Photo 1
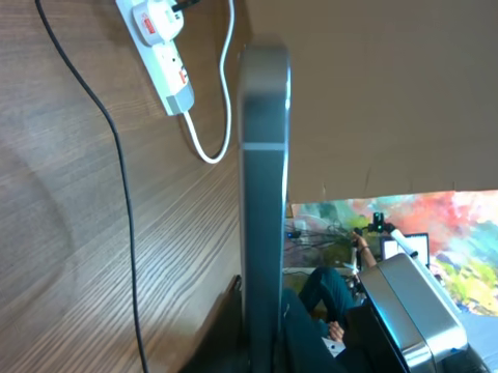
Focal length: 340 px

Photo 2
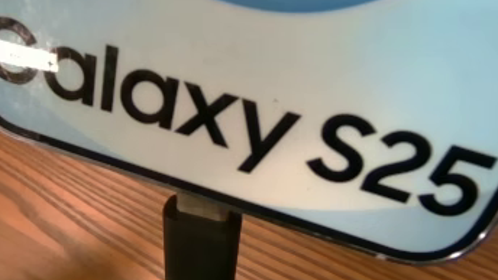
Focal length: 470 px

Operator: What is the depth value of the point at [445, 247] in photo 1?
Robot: 235.1 cm
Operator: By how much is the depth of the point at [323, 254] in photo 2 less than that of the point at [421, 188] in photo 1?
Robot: 53.5 cm
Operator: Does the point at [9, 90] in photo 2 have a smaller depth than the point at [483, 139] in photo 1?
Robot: yes
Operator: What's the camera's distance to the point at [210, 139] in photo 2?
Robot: 5.6 cm
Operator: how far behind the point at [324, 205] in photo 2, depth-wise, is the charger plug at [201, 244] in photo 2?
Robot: 2.3 cm
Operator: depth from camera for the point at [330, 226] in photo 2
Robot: 5.6 cm
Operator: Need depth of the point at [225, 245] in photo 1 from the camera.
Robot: 63.2 cm
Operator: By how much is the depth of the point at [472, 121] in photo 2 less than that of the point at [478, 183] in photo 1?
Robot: 74.4 cm
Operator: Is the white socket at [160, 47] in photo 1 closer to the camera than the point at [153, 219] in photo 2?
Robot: no
